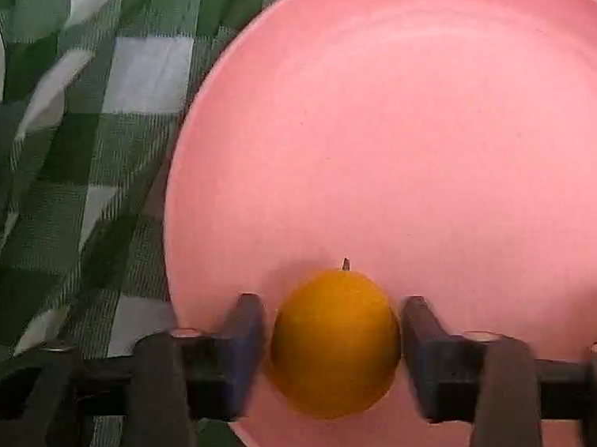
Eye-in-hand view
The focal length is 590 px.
Panning which way, right or left, would be a mistake if you want the pink plate @ (452,112) centred in the shot? Answer in JSON. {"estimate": "left"}
If the camera had to dodge the pink plate @ (452,112), which way should it dodge, right or left? Answer in JSON. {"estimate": "left"}
